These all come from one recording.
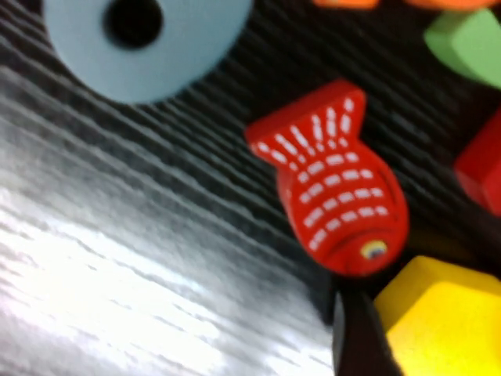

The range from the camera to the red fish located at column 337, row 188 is 0.09 m.
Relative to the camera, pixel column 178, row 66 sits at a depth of 0.09 m.
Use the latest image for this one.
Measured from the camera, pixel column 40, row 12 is 0.09 m away.
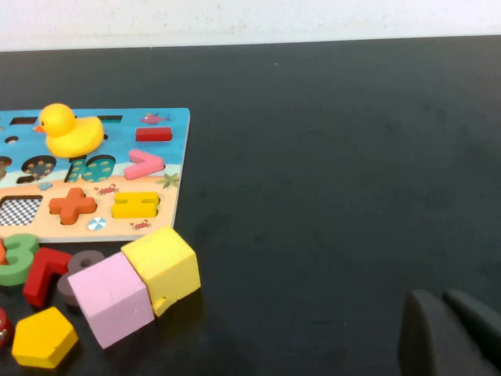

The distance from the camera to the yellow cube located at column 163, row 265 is 0.28 m.
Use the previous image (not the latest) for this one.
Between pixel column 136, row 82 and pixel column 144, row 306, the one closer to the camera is pixel column 136, row 82.
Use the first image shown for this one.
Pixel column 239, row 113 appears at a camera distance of 0.10 m.
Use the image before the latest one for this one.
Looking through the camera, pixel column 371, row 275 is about 0.11 m away.
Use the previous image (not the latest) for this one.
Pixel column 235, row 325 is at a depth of 0.12 m.
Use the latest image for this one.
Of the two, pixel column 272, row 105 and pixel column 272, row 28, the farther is pixel column 272, row 28.
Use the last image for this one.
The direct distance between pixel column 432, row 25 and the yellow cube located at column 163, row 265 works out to 0.46 m.
